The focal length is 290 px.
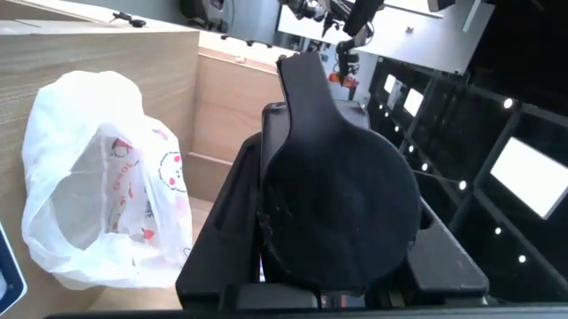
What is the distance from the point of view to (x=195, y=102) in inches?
30.18

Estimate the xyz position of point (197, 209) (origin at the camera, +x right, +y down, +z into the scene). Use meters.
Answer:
(-0.238, 0.144, 0.805)

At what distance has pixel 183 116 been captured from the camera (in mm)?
708

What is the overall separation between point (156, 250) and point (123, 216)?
8.4cm

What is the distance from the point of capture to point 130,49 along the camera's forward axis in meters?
0.43

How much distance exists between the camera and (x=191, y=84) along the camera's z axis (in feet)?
2.33

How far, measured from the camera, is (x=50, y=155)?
0.31 m

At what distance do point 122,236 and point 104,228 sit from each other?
0.03 meters

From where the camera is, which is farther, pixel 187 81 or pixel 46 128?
pixel 187 81

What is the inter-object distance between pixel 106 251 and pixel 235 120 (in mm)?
450

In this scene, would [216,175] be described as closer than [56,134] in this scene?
No

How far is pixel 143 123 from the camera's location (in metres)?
0.40

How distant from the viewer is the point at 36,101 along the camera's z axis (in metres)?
0.30

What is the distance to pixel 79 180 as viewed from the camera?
0.42 metres

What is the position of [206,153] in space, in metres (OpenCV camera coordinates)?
(-0.215, -0.013, 0.814)

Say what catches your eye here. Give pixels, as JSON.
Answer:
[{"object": "package", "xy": [342, 195]}]

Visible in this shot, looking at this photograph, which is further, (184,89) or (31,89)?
(184,89)

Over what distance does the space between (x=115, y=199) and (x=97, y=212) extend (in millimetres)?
46
